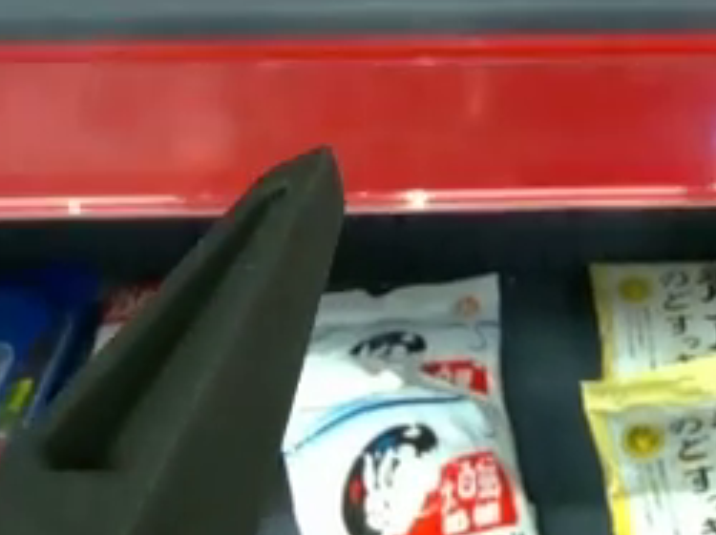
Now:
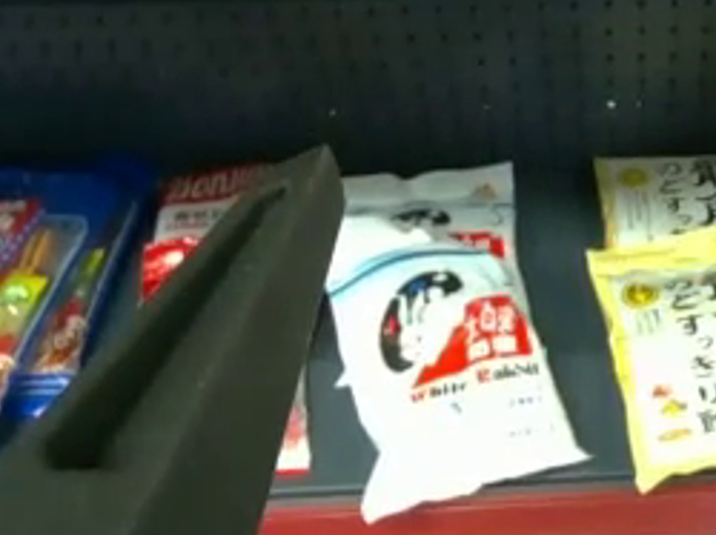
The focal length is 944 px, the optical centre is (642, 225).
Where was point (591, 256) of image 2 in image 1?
[586, 387]
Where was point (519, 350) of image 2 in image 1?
[503, 520]
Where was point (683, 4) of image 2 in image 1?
hidden
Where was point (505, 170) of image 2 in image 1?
[489, 282]
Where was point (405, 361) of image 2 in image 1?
[371, 531]
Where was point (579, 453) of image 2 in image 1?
out of view
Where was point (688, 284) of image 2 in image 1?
[698, 425]
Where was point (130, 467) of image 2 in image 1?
on the gripper
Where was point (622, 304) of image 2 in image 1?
[622, 451]
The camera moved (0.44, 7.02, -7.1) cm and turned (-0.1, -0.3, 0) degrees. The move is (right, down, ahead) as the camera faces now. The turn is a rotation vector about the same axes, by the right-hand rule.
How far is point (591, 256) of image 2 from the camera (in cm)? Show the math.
Match in image 1: (586, 387)
Lens distortion: small
With the camera's turn undone = (586, 387) rotated by (0.1, 0.3, 0) degrees = (591, 385)
Parallax in y = 385 - 256 = 129 px
Pixels from centre = 385 - 225 = 160 px
Depth = (focal length * move down - pixels from centre * move ahead) / parallax = (944 * 7.02 - 160 * (-7.1)) / 129 = (6626.88 - (-1136)) / 129 = 7762.88 / 129 = 60.2 cm
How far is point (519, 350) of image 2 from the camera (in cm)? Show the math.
Match in image 1: (503, 520)
Lens distortion: small
With the camera's turn undone = (503, 520) rotated by (0.1, 0.3, 0) degrees = (508, 518)
Parallax in y = 518 - 350 = 168 px
Pixels from centre = 518 - 225 = 293 px
Depth = (focal length * move down - pixels from centre * move ahead) / parallax = (944 * 7.02 - 293 * (-7.1)) / 168 = (6626.88 - (-2080.3)) / 168 = 8707.18 / 168 = 51.8 cm
